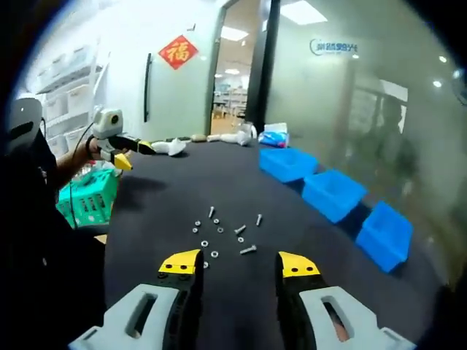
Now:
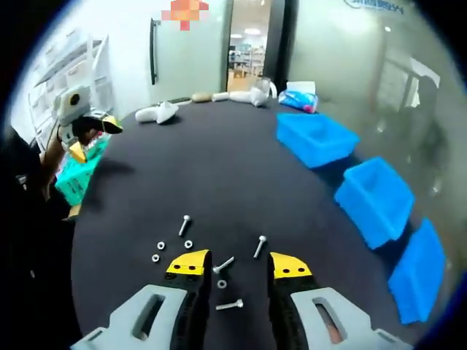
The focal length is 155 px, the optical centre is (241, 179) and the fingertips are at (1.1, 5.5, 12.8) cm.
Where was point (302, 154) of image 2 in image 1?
[278, 175]
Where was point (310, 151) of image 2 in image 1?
[284, 171]
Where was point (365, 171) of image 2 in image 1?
[324, 179]
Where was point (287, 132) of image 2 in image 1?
[267, 161]
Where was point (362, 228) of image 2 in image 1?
[324, 212]
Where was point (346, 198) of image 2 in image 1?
[309, 195]
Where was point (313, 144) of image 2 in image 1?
[285, 167]
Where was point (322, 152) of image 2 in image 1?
[292, 171]
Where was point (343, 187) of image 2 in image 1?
[305, 188]
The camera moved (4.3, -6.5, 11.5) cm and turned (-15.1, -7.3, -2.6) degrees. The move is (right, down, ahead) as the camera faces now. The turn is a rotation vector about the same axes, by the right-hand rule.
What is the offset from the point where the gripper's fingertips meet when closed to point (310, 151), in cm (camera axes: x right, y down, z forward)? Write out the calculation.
Match in image 1: (284, 171)
Lens distortion: too large to triangulate
Depth by eye ≈ 23.5 cm
Right of the camera ≈ 11.4 cm
Down from the camera ≈ -4.7 cm
Offset = (right, down, depth) − fingertips = (11.4, -4.7, 23.5) − (1.1, 5.5, 12.8) = (10.3, -10.2, 10.7) cm
Would the fingertips close on that exact spot? no
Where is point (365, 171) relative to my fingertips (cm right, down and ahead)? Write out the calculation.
Match in image 1: (324, 179)
Lens distortion: too large to triangulate
Depth by eye ≈ 20.4 cm
Right of the camera ≈ 21.6 cm
Down from the camera ≈ -1.4 cm
Offset = (right, down, depth) − fingertips = (21.6, -1.4, 20.4) − (1.1, 5.5, 12.8) = (20.5, -6.9, 7.6) cm
Would the fingertips close on that exact spot? no
